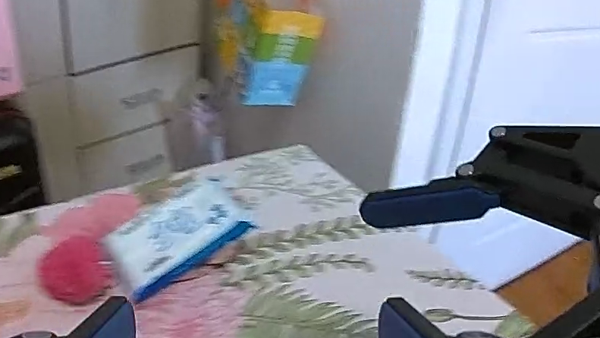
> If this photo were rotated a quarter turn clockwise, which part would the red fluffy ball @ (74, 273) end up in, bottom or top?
Top.
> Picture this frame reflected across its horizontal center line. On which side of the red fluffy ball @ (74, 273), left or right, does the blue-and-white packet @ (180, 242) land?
Right.
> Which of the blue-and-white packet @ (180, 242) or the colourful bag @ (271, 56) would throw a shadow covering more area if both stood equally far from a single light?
The colourful bag.
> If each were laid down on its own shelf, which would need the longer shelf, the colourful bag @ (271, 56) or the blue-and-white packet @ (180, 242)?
The colourful bag.
